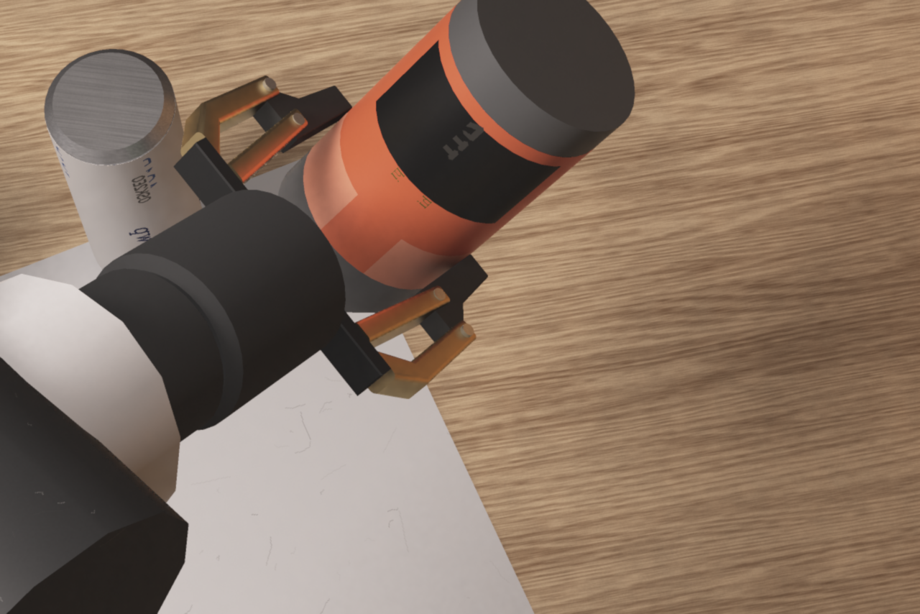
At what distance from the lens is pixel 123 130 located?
2.760ft

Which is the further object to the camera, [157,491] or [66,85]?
[66,85]

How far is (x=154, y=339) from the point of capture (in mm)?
579

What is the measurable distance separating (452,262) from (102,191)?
21.2cm

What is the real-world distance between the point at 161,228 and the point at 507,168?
27.9cm

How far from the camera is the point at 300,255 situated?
629 millimetres

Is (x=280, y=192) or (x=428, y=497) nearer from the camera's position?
(x=280, y=192)

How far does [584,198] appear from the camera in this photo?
0.981m

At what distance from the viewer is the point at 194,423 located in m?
0.596

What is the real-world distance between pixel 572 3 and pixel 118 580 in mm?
267

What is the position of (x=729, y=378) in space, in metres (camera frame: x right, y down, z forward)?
(0.122, 0.032, 0.946)

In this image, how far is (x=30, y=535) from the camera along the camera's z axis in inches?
18.85

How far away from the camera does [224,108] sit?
2.212 ft

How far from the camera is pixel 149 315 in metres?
0.583

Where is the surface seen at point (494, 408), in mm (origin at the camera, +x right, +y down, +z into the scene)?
(15, 45, 940)

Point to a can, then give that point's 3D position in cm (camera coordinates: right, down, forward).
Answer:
(119, 149), at (-13.6, -6.3, 83.8)

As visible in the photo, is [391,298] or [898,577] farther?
[898,577]

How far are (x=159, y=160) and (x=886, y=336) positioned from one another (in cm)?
34.0
